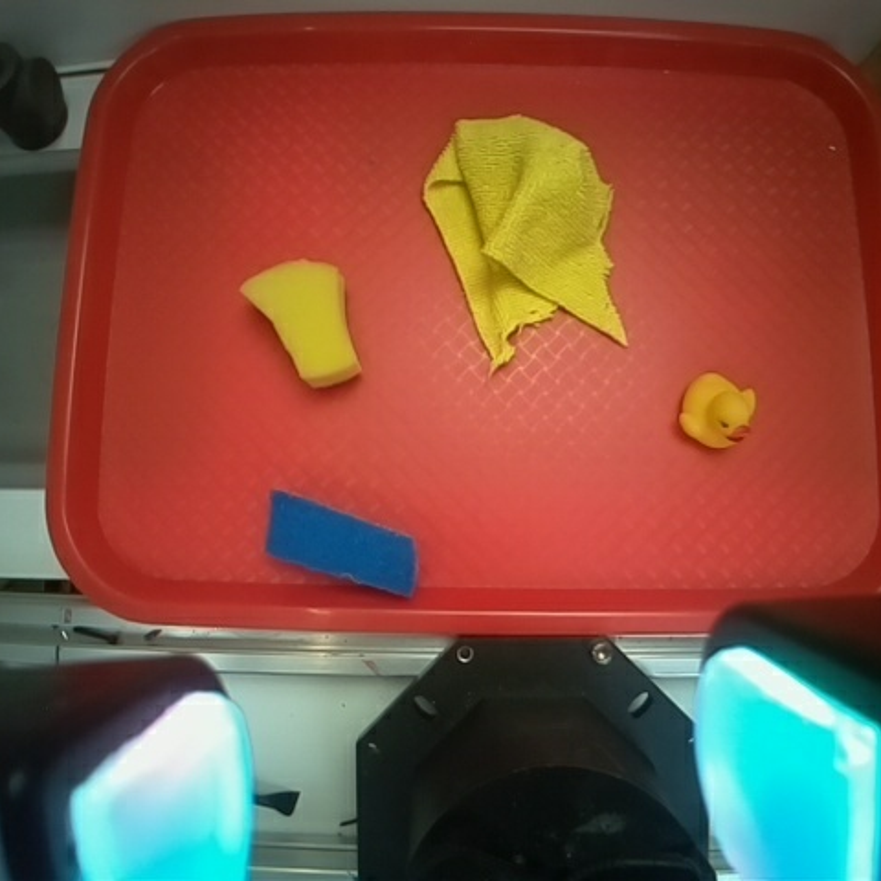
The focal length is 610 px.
The real-world width of the blue sponge located at <344, 540> is close to 1.1 inches.
End to end, the yellow wedge sponge located at <309, 316> spans about 2.3 inches.
The estimated depth of the crumpled yellow cloth located at <529, 223> from the camera is 10.0 inches.
The real-world length of the blue sponge located at <344, 540> comes to approximately 2.7 inches.
The yellow wedge sponge located at <309, 316> is approximately 1.3 inches in width.
The camera is separated from the yellow duck located at <718, 412> by 10.3 inches.
From the look of it, the blue sponge located at <344, 540> is 10.4 inches from the camera.
